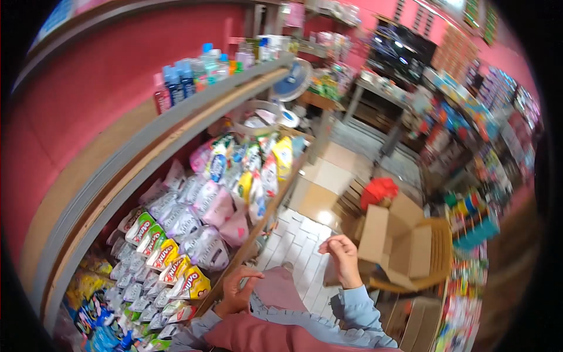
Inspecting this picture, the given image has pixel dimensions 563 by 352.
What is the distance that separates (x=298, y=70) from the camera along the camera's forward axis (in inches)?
43.26

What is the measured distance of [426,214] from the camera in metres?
1.005

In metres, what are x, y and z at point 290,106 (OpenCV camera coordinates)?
(0.167, -0.723, 1.772)

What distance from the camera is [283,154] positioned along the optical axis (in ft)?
2.598

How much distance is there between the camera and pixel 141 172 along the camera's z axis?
1.010 ft

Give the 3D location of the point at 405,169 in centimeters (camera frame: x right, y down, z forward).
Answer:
(174.0, -7.7, 192.6)

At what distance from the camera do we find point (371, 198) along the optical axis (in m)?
1.333

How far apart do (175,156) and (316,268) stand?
1.316 metres

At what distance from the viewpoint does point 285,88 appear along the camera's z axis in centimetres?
122.8

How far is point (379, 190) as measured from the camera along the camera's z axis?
1320 millimetres

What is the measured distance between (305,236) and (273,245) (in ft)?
1.037

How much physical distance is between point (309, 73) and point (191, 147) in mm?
1004

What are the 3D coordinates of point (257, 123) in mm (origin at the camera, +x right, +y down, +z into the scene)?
(-88, -279, 941)

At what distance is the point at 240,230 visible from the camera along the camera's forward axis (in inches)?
23.53

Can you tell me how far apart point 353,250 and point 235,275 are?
0.859 ft

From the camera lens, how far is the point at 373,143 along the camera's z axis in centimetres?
222.5

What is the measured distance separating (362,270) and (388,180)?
89.6 cm

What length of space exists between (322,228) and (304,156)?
3.009ft
